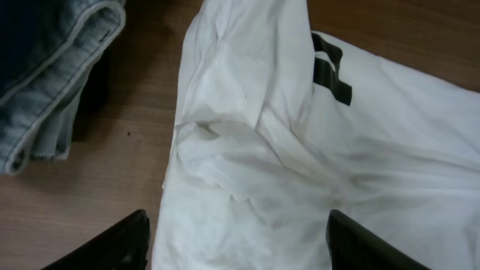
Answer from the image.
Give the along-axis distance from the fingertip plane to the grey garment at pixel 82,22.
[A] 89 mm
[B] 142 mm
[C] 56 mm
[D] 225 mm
[A] 89 mm
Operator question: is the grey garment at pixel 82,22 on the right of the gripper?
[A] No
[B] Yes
[A] No
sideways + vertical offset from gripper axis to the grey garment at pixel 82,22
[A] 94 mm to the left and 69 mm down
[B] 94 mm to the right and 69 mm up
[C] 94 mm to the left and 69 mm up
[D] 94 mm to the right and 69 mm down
[C] 94 mm to the left and 69 mm up
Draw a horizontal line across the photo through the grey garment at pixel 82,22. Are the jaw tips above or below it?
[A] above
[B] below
[B] below
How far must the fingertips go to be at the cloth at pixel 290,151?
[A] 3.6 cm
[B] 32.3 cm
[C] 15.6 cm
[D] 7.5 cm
[C] 15.6 cm
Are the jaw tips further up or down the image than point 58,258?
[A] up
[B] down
[A] up
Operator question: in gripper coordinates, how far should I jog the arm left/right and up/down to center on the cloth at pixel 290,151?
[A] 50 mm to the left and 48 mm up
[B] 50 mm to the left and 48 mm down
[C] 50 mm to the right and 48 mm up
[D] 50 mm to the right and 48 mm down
[D] 50 mm to the right and 48 mm down
